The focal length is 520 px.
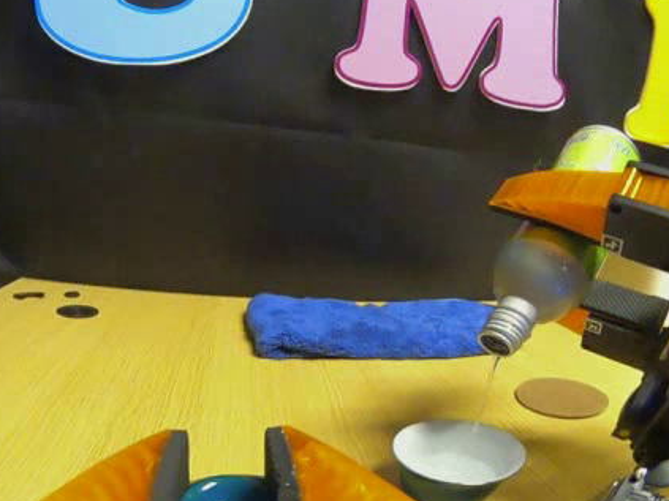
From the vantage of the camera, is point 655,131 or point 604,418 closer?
point 604,418

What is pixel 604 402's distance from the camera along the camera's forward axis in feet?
1.40

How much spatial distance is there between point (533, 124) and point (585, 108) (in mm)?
112

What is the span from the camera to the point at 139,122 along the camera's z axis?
0.58 metres

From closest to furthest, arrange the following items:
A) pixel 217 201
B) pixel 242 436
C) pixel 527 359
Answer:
pixel 242 436 < pixel 527 359 < pixel 217 201

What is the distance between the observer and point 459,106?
67.6 centimetres

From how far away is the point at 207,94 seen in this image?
592 mm

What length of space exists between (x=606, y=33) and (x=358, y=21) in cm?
45.1

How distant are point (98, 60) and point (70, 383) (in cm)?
43.7

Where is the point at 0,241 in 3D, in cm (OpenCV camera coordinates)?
(-46.3, -0.6, 59.8)

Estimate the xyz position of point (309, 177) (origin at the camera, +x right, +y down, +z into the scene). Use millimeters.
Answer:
(-32, -109, 663)

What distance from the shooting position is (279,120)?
62.6cm

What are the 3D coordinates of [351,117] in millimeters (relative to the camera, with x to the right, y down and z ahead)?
(27, -197, 648)

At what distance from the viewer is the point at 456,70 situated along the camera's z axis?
0.65 metres

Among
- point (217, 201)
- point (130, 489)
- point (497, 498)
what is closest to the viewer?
point (130, 489)

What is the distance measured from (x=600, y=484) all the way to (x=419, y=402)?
0.634 ft

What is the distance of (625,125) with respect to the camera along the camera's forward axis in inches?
29.35

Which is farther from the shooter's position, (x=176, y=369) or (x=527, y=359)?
(x=527, y=359)

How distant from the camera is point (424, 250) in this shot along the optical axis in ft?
2.42

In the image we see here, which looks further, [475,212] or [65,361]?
[475,212]

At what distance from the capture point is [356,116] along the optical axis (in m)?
0.65

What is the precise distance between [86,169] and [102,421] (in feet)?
1.34

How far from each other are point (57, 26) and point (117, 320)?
1.397ft
